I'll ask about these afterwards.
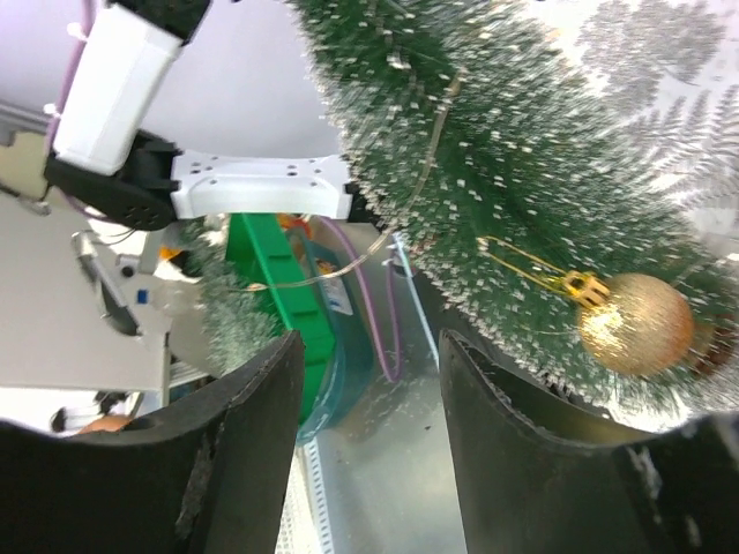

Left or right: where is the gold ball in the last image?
Right
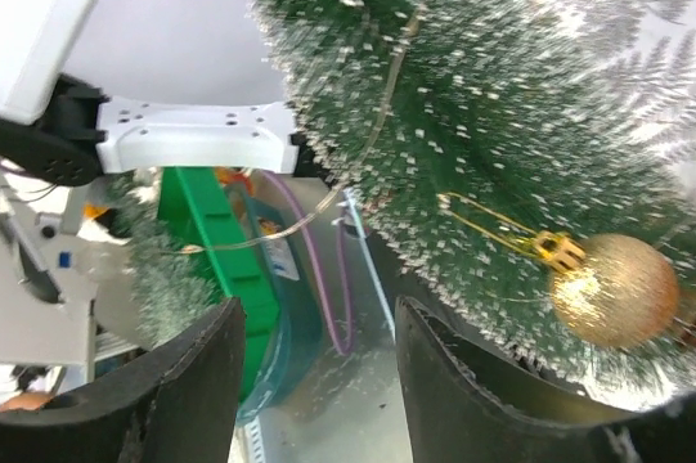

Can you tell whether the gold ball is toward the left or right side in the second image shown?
Right
